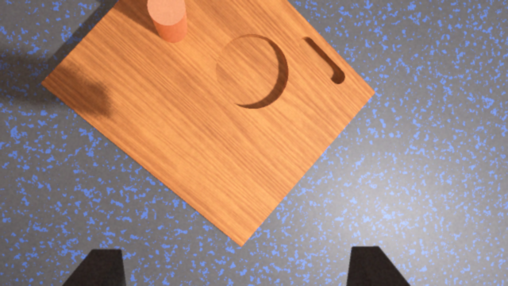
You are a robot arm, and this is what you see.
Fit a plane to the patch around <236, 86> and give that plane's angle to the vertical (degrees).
90

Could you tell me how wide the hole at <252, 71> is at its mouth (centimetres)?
4.9

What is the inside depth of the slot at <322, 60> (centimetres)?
0.8

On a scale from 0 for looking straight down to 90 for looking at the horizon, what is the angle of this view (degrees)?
11

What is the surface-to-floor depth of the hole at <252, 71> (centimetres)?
0.7

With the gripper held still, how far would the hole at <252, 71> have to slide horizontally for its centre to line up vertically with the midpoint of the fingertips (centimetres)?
7.9

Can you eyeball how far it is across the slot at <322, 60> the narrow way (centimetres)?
1.0

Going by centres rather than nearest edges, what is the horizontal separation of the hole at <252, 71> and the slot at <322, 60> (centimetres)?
4.9

